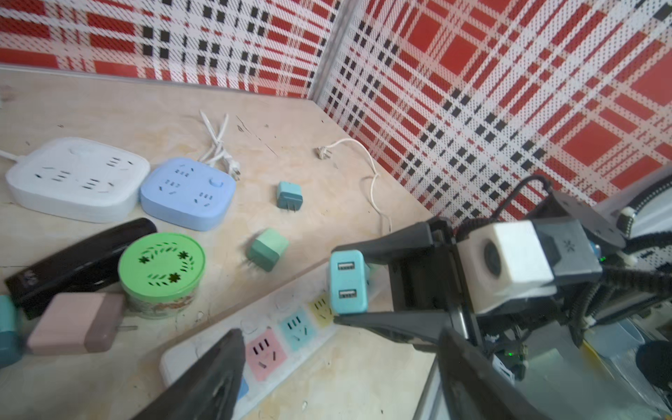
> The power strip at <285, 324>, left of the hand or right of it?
Should be left.
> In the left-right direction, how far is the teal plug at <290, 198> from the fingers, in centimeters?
Should be 8.3 centimeters to the left.
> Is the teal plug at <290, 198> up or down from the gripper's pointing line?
To aim directly at the teal plug at <290, 198>, the end effector must shift, in its own frame, down.
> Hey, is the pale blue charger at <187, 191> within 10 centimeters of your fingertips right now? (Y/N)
N
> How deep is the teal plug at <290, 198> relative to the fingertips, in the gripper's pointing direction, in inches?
12.3 inches in the pointing direction.
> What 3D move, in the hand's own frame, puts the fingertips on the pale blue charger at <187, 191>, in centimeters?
Go 20.2 centimeters to the left, 3.6 centimeters down and 23.2 centimeters forward.
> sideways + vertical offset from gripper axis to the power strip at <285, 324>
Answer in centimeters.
The sideways and vertical offset from the gripper's axis to the power strip at <285, 324> is 5.9 centimeters to the left and 13.8 centimeters down.
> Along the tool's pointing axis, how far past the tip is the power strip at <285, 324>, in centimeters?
Still 11.9 centimeters.
